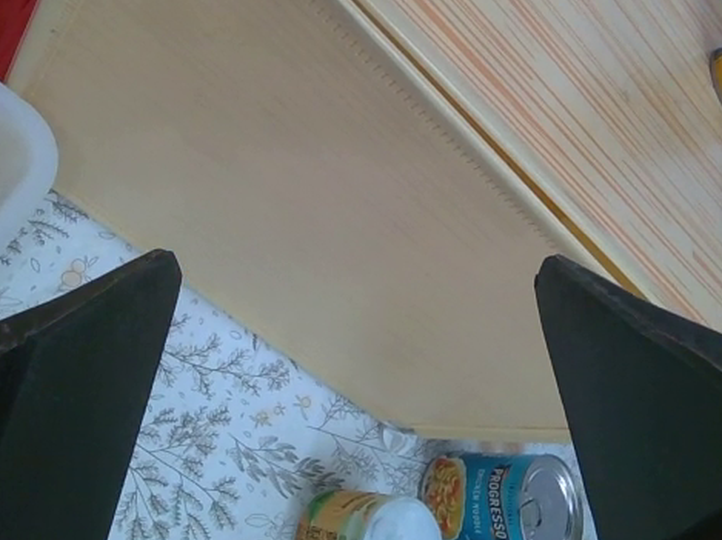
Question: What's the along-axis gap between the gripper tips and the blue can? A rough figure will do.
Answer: 0.03m.

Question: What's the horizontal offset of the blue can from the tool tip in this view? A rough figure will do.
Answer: 0.11m right.

